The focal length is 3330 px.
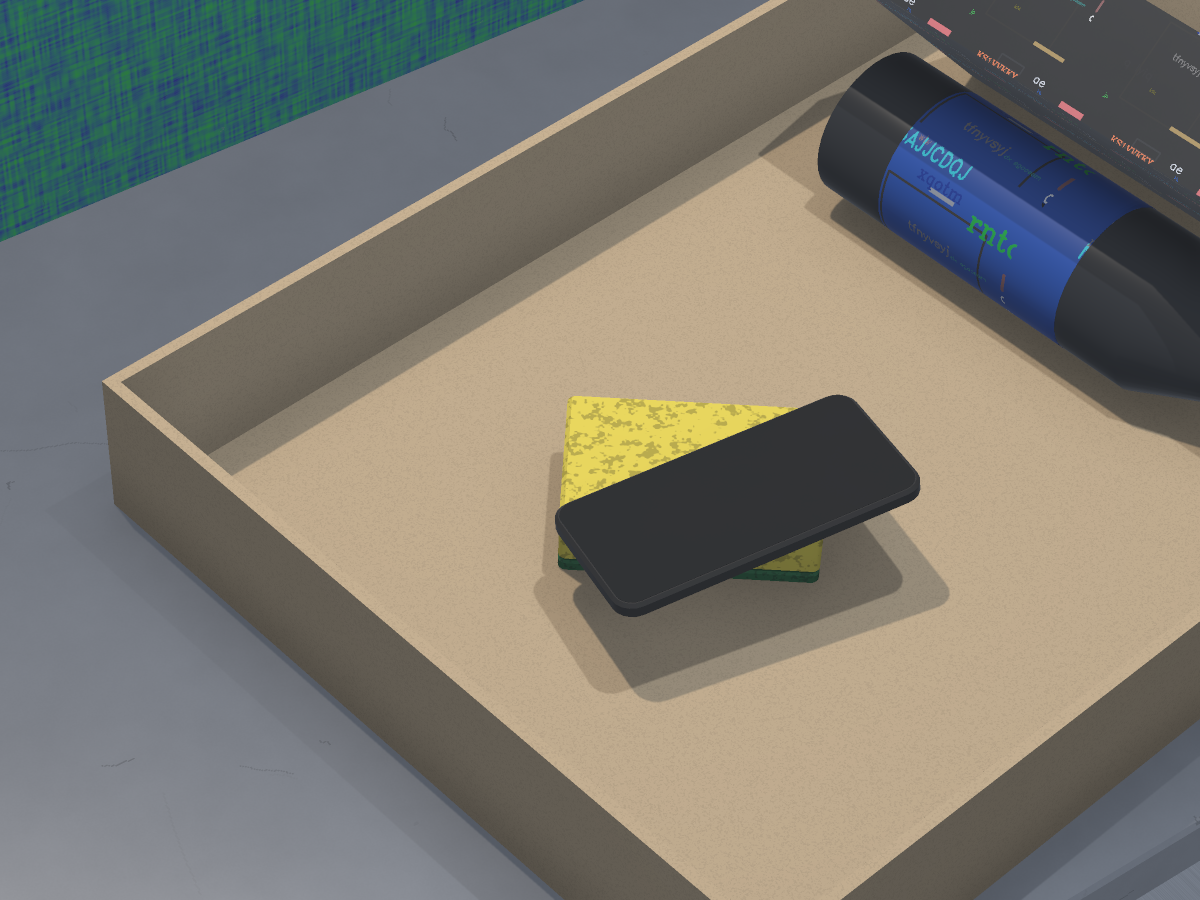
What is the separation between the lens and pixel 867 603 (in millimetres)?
1435

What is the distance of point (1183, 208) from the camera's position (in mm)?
1599

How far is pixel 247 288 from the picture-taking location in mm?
1568

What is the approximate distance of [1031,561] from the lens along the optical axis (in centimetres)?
145.5

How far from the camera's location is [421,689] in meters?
1.326

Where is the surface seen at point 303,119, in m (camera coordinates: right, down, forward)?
(-0.147, -0.164, 1.657)

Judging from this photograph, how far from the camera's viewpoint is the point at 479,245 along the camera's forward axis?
1545 mm

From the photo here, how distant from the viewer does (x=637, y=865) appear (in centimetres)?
126.0

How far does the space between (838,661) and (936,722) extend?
2.01 inches

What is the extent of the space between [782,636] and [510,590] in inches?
4.67

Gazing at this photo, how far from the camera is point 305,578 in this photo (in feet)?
4.451

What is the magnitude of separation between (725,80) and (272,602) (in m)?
0.385

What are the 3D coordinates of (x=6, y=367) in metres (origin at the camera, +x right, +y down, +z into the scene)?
(-0.272, -0.038, 1.525)

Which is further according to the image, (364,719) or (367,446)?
(367,446)

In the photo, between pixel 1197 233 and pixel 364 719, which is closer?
pixel 364 719

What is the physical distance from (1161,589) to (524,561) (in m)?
0.277

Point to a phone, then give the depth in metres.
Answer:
(735, 505), 1.403 metres

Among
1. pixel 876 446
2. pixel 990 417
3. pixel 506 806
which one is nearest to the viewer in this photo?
pixel 506 806
